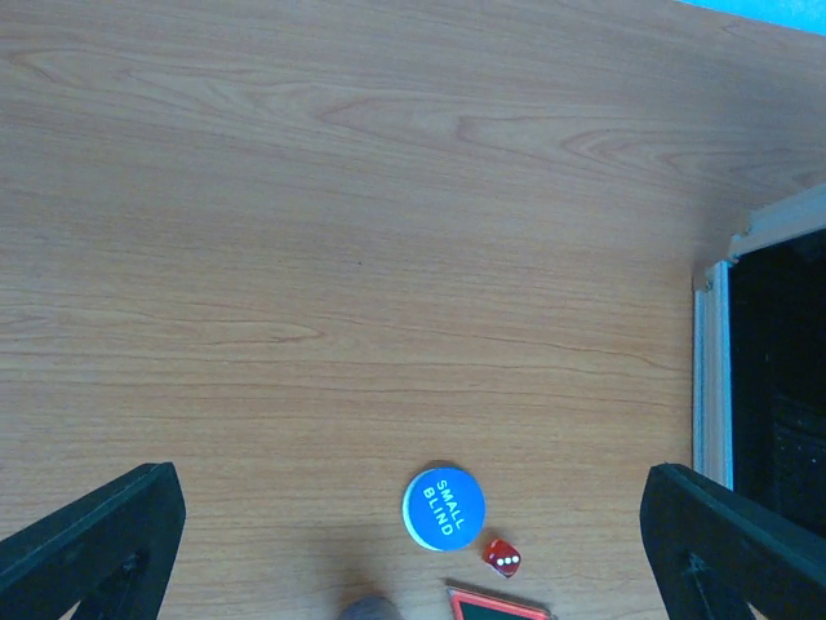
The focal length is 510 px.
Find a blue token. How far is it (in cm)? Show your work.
Pixel: (443, 504)
Edges: (402, 509), (484, 509)
Apparent size = 484 − 402 = 82 px
Real size ≈ 5.1 cm
Depth = focal length × real size ÷ apparent size = 510 × 5.1 ÷ 82 = 31.7 cm
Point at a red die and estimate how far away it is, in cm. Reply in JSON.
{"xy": [506, 561], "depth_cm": 29.3}
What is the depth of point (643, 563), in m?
0.327
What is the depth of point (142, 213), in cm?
32.2
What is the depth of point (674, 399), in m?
0.369
